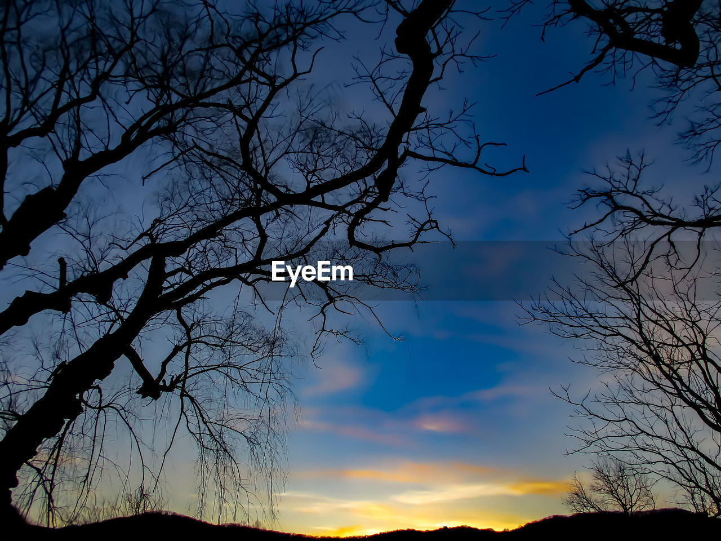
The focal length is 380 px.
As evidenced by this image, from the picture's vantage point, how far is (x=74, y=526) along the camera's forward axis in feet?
11.0

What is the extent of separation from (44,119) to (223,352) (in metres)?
3.45

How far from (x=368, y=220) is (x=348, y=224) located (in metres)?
0.29

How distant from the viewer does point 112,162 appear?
4676mm

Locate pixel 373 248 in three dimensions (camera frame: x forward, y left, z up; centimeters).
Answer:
(520, -18, 31)

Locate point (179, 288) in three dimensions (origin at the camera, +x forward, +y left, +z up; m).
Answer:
(4.77, 2.29, -0.22)

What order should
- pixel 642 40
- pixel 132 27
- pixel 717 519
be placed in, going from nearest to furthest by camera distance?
1. pixel 717 519
2. pixel 642 40
3. pixel 132 27

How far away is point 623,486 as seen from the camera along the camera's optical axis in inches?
401

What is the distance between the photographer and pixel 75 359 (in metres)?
4.28

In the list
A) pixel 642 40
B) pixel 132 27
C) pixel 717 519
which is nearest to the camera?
pixel 717 519

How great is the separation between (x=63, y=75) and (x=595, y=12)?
18.7ft

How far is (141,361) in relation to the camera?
4848 millimetres

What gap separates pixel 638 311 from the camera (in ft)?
16.8

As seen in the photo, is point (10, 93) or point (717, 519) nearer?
point (717, 519)

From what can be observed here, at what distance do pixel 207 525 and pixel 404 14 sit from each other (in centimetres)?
513

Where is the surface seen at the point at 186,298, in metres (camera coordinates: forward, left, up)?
(5.07, 2.34, -0.38)

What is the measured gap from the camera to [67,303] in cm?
441

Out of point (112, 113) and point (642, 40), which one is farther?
point (112, 113)

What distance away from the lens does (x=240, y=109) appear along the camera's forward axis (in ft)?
14.2

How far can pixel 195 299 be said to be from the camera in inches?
199

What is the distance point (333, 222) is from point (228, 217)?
140cm

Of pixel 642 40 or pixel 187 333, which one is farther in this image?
pixel 187 333

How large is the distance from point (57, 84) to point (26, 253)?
1942 millimetres
